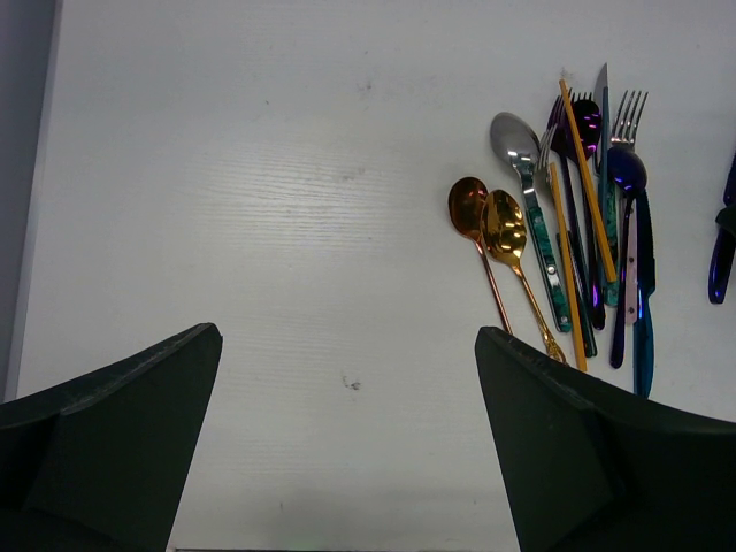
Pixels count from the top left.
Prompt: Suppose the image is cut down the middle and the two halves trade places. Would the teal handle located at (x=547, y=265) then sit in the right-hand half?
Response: no

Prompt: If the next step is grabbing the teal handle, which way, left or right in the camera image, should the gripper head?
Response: right

